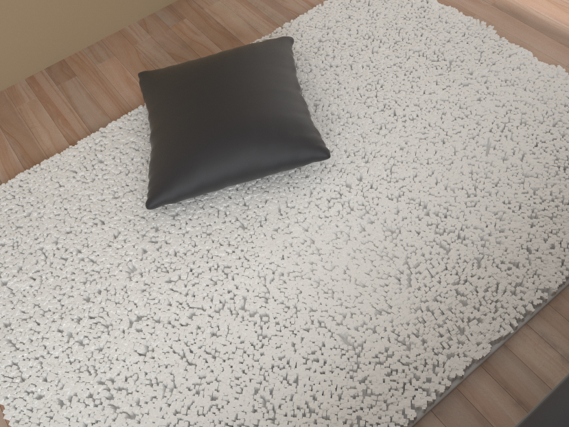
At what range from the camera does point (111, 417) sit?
1.57 meters

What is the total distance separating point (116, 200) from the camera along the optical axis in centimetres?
195

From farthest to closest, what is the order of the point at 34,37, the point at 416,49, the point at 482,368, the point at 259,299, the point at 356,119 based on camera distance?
the point at 34,37 → the point at 416,49 → the point at 356,119 → the point at 259,299 → the point at 482,368

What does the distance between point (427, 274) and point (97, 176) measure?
112cm

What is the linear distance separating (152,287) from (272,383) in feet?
1.46

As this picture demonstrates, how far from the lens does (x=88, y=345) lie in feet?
5.53

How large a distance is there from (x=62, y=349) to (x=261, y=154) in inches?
30.0

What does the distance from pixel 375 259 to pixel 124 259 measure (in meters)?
0.74

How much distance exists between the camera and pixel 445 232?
5.71 feet

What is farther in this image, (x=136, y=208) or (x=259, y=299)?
(x=136, y=208)

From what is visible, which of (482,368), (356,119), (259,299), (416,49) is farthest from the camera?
(416,49)

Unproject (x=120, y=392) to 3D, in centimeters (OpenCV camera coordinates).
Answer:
(-42, 45, 160)

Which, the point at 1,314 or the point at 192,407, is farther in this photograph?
the point at 1,314

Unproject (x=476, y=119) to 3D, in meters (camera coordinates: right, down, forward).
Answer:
(0.63, -0.31, 1.96)

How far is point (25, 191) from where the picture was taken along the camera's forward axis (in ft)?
6.63

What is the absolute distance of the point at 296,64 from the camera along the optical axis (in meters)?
2.21

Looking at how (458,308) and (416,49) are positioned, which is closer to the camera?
(458,308)

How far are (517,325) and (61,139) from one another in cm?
163

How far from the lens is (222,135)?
1823 millimetres

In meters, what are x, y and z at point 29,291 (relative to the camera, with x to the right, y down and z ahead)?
(-0.74, 0.22, 1.80)

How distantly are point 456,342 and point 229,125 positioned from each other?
885 mm

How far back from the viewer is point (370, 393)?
60.1 inches

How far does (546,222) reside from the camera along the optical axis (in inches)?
67.4
